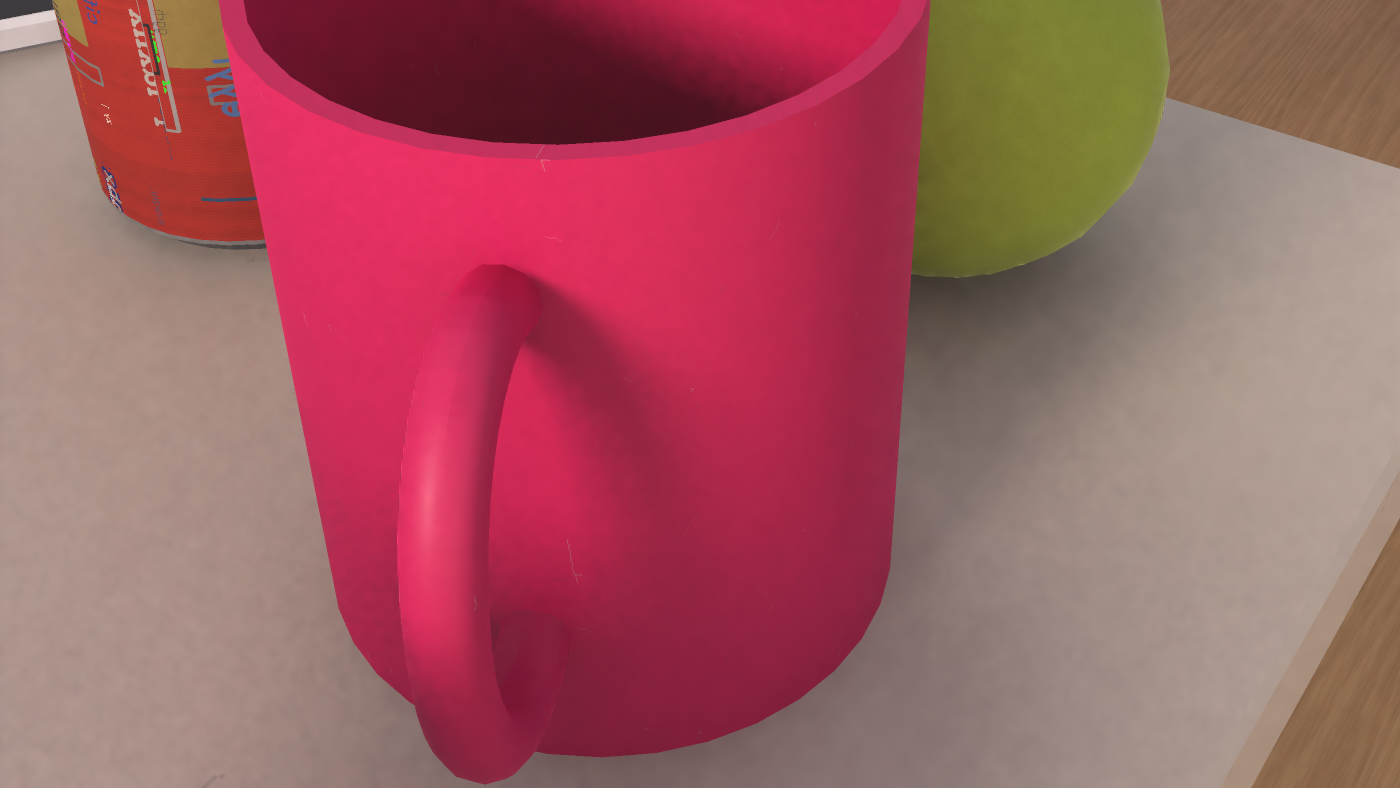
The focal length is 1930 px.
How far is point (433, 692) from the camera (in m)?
0.215
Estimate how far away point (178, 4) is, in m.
0.333
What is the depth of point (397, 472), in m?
0.252
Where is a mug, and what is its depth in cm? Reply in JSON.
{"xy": [636, 365], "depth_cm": 23.1}
